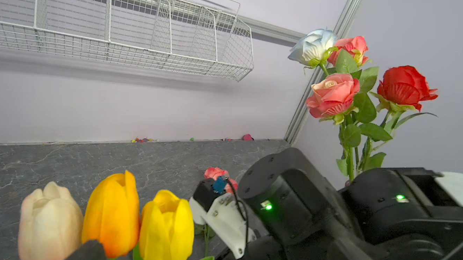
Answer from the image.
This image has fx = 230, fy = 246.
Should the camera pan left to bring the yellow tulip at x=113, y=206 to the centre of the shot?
yes
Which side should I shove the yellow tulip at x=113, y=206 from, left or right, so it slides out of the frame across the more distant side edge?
left
